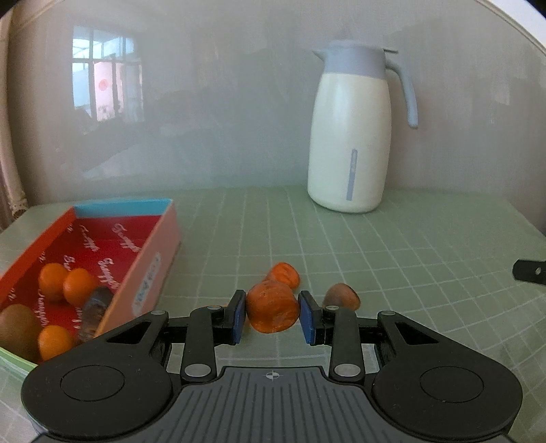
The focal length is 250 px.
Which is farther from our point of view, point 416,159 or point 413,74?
point 416,159

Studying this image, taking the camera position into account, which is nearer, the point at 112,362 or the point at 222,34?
the point at 112,362

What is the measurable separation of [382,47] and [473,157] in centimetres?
38.3

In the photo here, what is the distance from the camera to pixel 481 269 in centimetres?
26.1

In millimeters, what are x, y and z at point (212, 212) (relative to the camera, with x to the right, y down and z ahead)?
(-97, -37, 393)

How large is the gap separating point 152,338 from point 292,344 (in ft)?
0.472

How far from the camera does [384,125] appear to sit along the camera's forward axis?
32.9 cm

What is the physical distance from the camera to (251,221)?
0.368m

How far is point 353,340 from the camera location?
0.251 feet

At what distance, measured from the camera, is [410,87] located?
303 millimetres

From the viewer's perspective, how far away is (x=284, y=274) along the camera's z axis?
238mm

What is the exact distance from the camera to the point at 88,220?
29.5 centimetres

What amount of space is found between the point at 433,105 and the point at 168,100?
536 millimetres

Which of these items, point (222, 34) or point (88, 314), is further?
point (222, 34)

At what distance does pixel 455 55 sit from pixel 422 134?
0.222 metres

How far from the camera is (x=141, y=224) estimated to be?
30.4 centimetres

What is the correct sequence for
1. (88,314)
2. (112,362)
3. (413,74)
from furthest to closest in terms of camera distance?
1. (413,74)
2. (88,314)
3. (112,362)

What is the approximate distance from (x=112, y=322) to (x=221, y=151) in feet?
1.276

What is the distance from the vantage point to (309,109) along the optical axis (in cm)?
42.6

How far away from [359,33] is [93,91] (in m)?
0.544

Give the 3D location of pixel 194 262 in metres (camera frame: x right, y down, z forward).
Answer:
(-0.091, 0.031, 0.285)

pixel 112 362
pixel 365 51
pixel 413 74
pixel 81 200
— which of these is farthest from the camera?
pixel 81 200

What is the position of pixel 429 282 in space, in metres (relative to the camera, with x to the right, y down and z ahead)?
(0.179, 0.054, 0.250)
